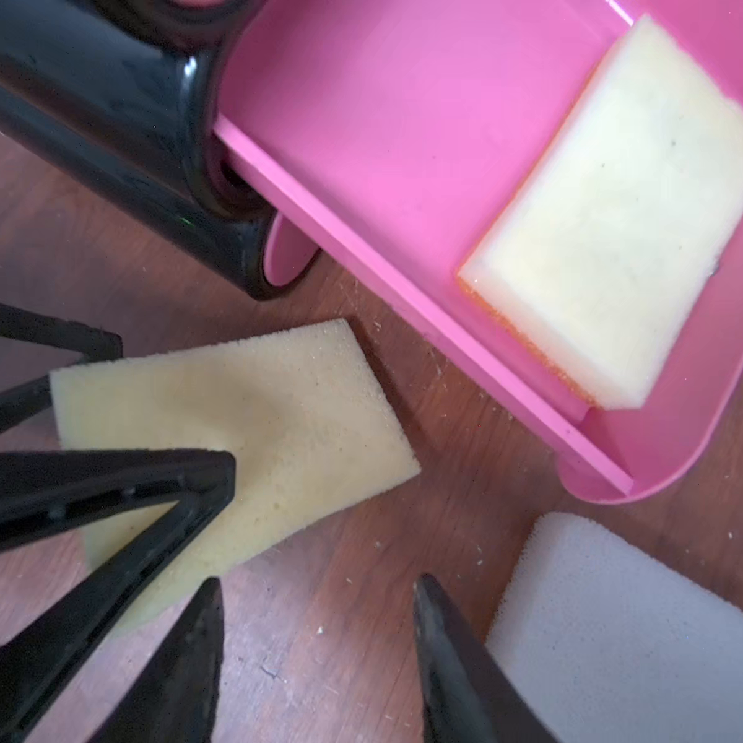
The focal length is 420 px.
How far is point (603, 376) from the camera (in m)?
0.137
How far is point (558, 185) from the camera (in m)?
0.141
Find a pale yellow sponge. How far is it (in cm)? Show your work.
Pixel: (630, 212)
Edges: (540, 352), (718, 89)
Span in the image = sqrt((718 - 540)^2 + (352 - 89)^2) = 318 px
Physical span ≈ 11.7 cm
Depth = focal length * physical span / span in the image = 420 * 11.7 / 318 = 15.5 cm
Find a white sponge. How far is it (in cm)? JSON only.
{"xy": [649, 618], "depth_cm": 14.0}
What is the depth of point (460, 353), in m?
0.123
